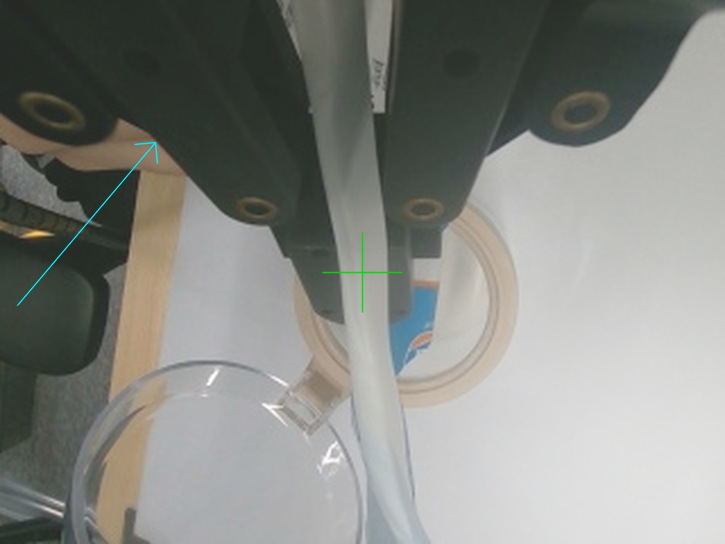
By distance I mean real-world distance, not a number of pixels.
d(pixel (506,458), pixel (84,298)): 12 inches.
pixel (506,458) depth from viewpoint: 11 inches.
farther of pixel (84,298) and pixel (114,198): Pixel (114,198).
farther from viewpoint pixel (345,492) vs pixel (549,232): Pixel (549,232).
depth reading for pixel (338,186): 3 inches.
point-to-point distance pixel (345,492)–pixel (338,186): 4 inches.
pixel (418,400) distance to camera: 7 inches.
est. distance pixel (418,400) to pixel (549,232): 5 inches.
